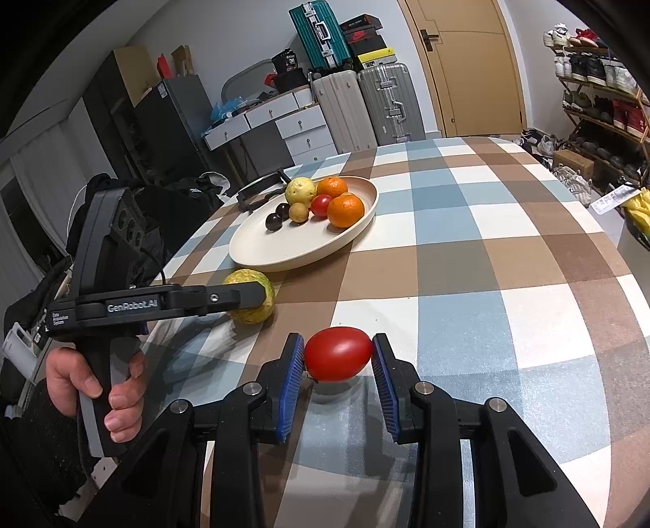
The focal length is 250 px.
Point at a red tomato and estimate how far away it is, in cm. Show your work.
Position in the image: (337, 352)
Endpoints: (338, 326), (338, 381)
Apparent span = 381 - 326 = 55 px
Real span: about 2.8 cm
Distance = focal length * real span / apparent span = 250 * 2.8 / 55 = 12.7 cm
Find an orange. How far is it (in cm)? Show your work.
Position in the image: (346, 209)
Endpoints: (327, 217), (363, 204)
Apparent span = sqrt((363 - 327)^2 + (217 - 204)^2) = 38 px
Real span: about 4.3 cm
Distance = focal length * real span / apparent span = 250 * 4.3 / 38 = 28.3 cm
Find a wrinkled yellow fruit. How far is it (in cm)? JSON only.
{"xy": [249, 316], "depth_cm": 20.5}
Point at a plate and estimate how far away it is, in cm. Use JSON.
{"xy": [296, 244], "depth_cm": 30.3}
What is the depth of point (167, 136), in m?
1.723
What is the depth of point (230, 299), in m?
0.164
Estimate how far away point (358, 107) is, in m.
1.499
